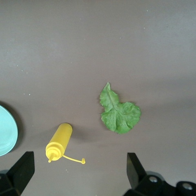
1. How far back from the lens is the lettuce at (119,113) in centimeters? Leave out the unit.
50.1
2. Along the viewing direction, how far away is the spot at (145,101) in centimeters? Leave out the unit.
50.7
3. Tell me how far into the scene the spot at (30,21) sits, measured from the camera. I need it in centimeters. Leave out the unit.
44.9
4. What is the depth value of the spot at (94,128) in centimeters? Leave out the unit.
52.5
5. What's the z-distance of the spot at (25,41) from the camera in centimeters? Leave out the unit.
46.1
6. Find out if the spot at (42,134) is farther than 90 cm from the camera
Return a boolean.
False
